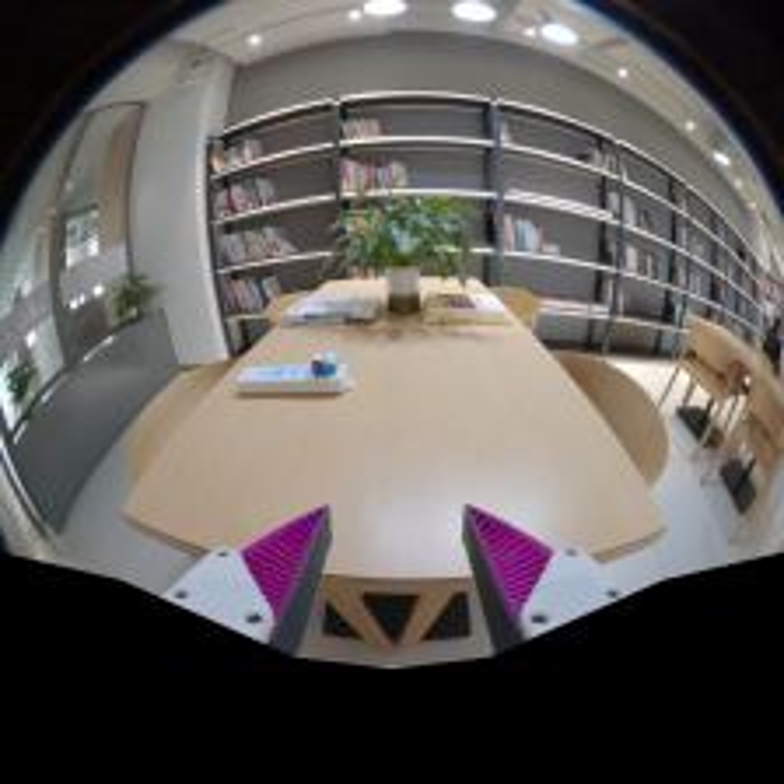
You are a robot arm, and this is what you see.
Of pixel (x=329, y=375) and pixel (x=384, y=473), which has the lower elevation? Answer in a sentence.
It's pixel (x=384, y=473).

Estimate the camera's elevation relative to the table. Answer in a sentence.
The camera is at 25.4cm.

